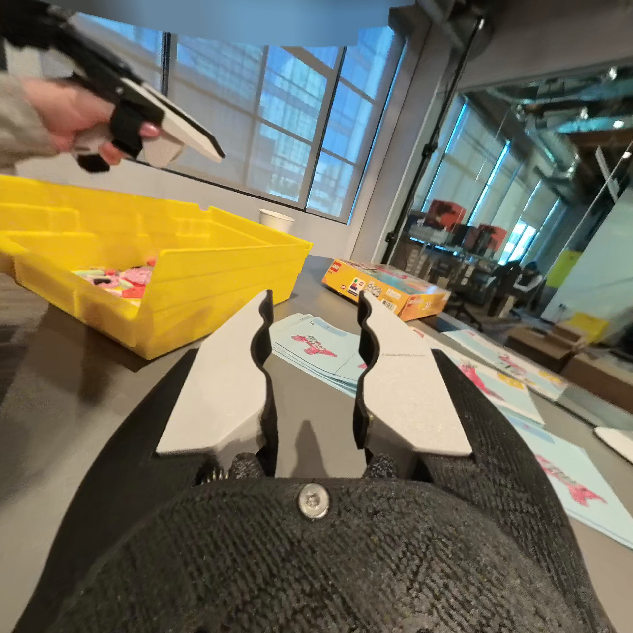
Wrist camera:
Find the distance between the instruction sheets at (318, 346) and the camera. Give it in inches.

Looks like 13.3in.

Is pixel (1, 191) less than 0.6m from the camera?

yes

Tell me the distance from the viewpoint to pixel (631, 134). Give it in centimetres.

About 362.1cm.

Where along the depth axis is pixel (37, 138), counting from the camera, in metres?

Maybe 0.246m.

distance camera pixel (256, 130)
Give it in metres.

Somewhere near 2.635m.

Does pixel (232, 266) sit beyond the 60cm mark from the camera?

no

